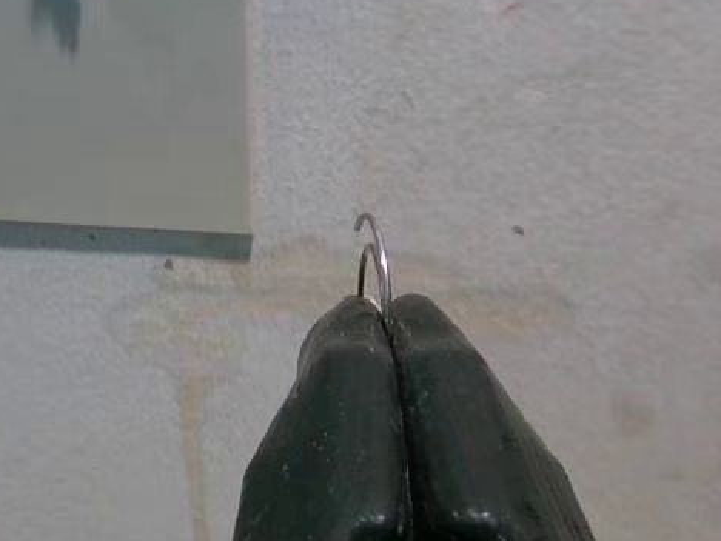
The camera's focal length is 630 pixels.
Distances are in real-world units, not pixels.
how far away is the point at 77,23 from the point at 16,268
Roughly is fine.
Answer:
10 centimeters.
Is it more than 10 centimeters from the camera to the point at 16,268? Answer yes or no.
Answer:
Yes.
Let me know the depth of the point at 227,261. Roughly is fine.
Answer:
24 centimeters.
